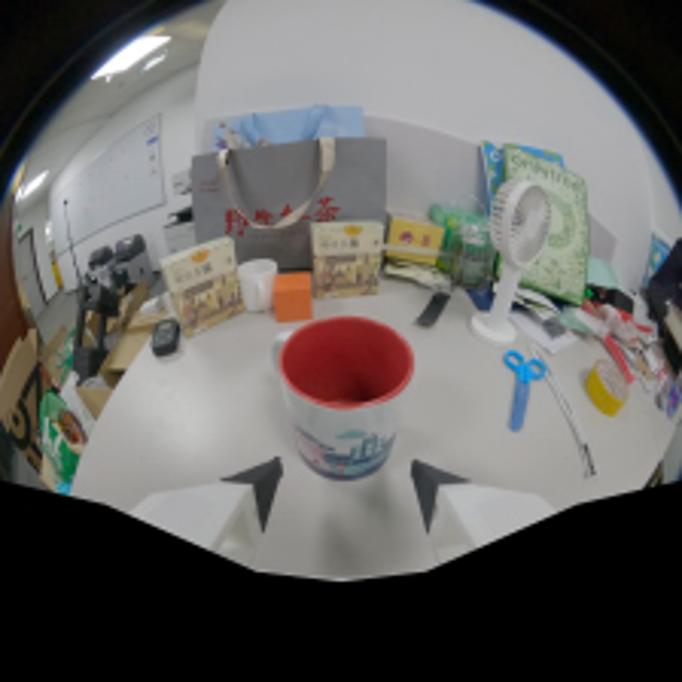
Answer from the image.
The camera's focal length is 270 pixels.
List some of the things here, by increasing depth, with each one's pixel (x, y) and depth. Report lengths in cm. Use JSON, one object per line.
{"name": "white handheld fan", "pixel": [519, 211], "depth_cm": 21.1}
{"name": "white mug", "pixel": [345, 382], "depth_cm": 21.8}
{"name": "blue scissors", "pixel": [528, 369], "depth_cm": 25.5}
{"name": "beige box", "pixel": [202, 281], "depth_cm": 29.4}
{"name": "white mug", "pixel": [257, 275], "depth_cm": 32.2}
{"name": "gray paper bag", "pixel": [266, 199], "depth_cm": 32.7}
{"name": "orange cube", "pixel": [293, 299], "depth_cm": 32.8}
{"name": "beige box", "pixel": [345, 257], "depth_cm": 34.6}
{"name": "green glass jar", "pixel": [473, 266], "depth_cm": 38.2}
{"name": "yellow box", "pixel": [409, 232], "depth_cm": 40.9}

